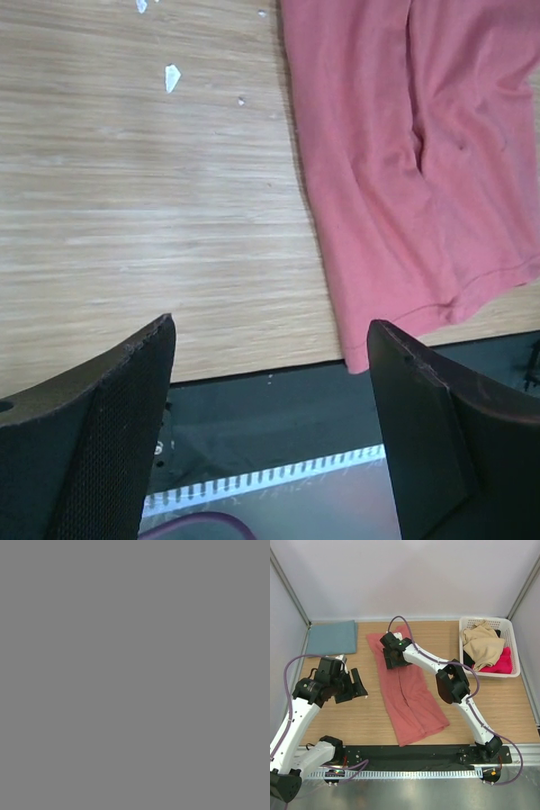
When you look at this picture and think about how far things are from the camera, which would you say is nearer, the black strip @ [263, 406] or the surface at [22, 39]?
The surface at [22, 39].

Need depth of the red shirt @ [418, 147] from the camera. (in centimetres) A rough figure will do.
About 36 cm.

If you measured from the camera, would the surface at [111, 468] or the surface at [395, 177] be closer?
The surface at [111, 468].

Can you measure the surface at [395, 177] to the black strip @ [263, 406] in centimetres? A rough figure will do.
About 22 cm.

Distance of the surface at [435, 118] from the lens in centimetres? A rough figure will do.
About 35 cm.

